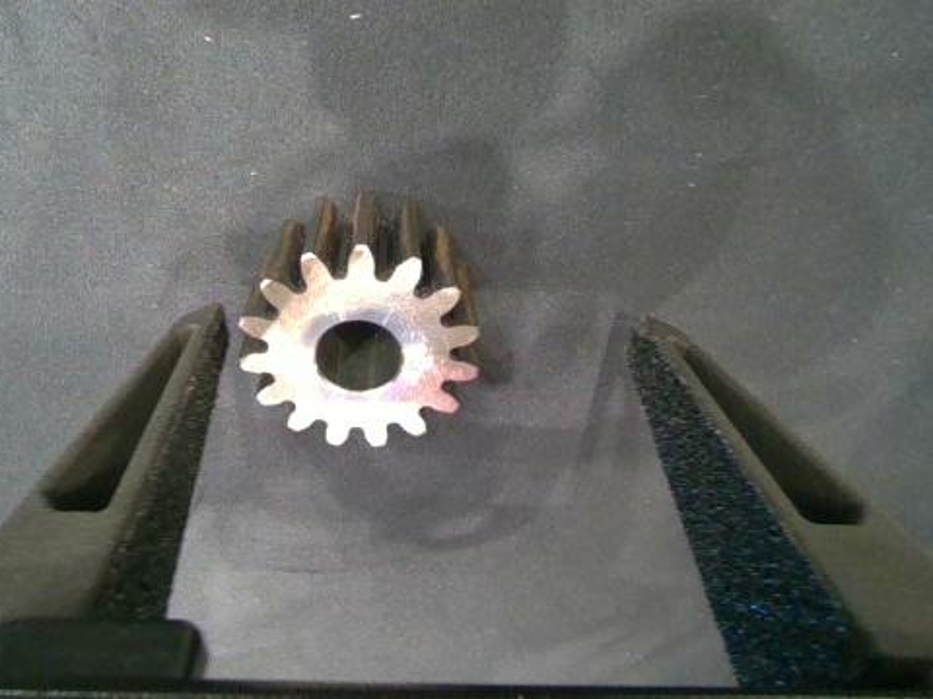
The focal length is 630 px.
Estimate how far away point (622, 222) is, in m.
0.120
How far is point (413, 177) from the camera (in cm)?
11.5
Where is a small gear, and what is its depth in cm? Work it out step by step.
Position in the image: (360, 311)
Edge pixels: (241, 320), (473, 320)
Apparent size = 473 − 241 = 232 px
Physical size ≈ 3.9 cm
Distance from the camera = focal length × physical size ÷ apparent size = 630 × 3.9 ÷ 232 = 10.6 cm
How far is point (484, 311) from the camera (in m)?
0.131
